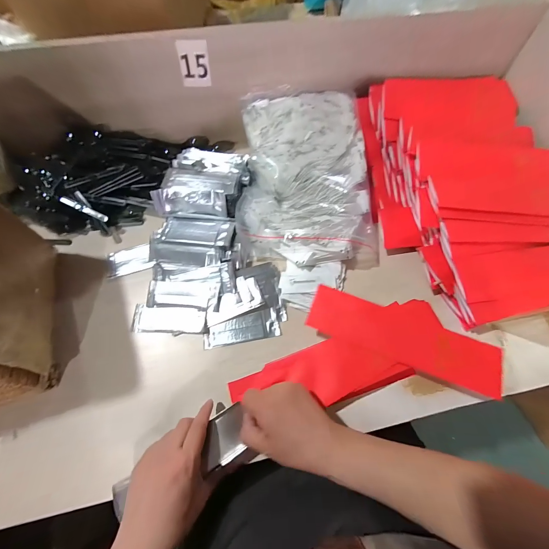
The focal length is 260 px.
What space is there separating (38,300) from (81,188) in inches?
8.87

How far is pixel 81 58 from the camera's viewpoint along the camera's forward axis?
16.83 inches

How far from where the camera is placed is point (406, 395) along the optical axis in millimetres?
388

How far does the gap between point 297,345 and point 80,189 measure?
0.487 metres

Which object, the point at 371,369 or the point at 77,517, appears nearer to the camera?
the point at 371,369

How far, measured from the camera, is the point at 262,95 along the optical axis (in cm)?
51.7

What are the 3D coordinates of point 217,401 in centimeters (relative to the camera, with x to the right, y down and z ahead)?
(-8.4, 18.6, 38.2)

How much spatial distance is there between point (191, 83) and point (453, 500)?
2.216 ft

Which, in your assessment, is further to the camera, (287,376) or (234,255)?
(234,255)

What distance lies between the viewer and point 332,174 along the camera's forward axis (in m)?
0.465

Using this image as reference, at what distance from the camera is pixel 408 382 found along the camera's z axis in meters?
0.392

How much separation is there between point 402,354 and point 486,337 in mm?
157

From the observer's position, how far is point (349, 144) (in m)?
0.484

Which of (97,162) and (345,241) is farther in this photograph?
(97,162)

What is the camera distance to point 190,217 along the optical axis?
1.500 feet

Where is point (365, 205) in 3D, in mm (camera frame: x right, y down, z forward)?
(166, -126, 476)

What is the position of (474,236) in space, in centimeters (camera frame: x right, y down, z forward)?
(40.0, -7.6, 52.0)

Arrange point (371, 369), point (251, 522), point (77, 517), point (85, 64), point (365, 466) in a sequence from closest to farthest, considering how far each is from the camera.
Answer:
point (365, 466) → point (251, 522) → point (371, 369) → point (85, 64) → point (77, 517)

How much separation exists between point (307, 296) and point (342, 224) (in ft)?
0.449

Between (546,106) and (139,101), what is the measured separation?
82.3 centimetres

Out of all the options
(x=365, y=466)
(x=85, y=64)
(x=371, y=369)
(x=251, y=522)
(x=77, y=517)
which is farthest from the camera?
(x=77, y=517)

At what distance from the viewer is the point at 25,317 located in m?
0.349

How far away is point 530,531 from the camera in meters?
0.199
